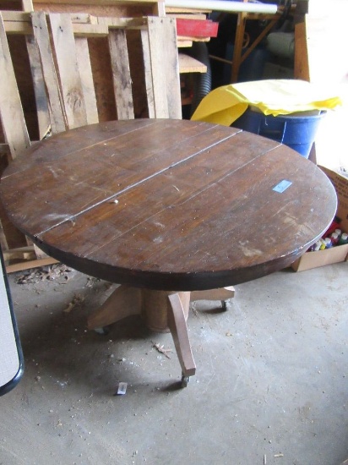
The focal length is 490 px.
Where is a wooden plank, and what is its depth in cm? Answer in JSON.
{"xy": [49, 73], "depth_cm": 247.9}
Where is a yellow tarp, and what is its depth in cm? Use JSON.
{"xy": [263, 100], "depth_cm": 257.4}
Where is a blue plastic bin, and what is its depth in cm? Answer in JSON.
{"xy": [283, 128], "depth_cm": 258.9}
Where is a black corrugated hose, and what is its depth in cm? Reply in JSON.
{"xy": [200, 77], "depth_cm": 352.9}
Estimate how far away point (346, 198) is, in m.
2.86
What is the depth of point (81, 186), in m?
1.85
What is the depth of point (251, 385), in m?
2.25
